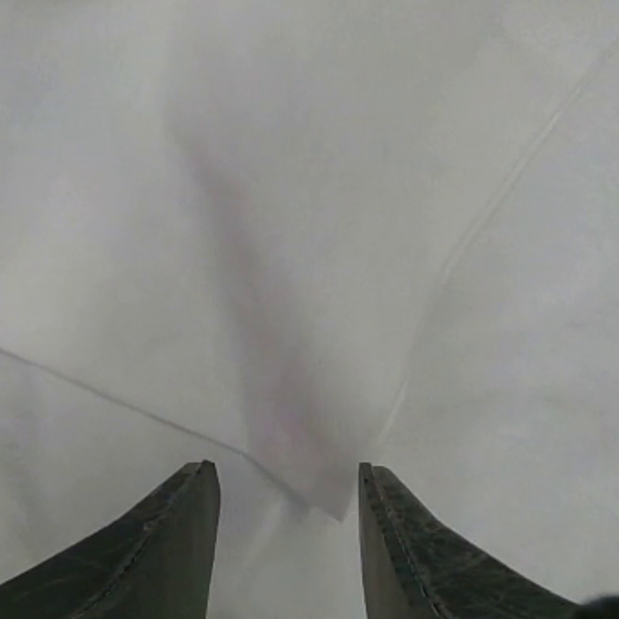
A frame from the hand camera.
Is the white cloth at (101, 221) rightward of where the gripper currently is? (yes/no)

No

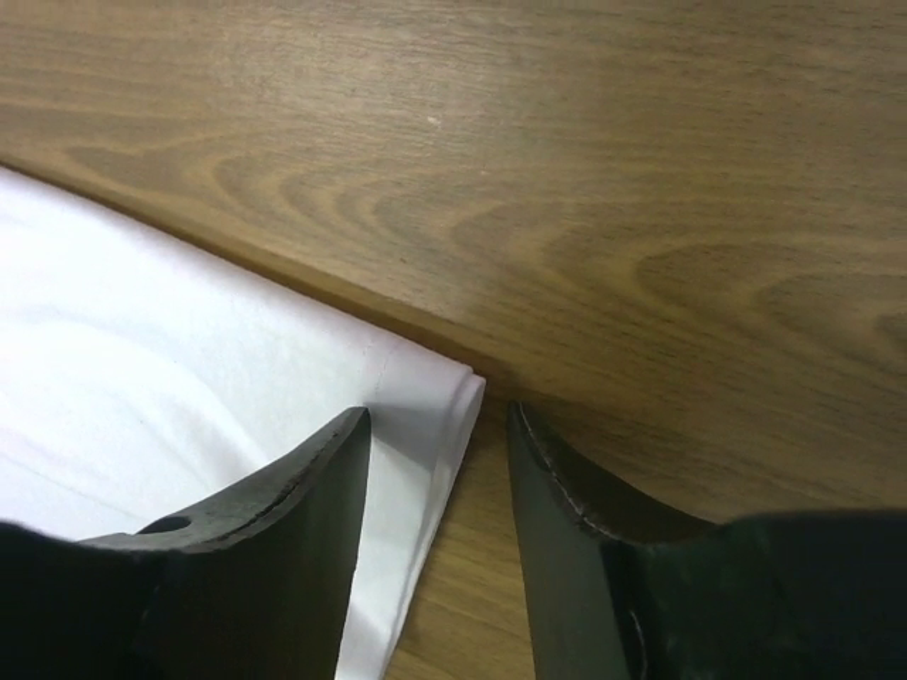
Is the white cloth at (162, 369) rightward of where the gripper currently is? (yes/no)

No

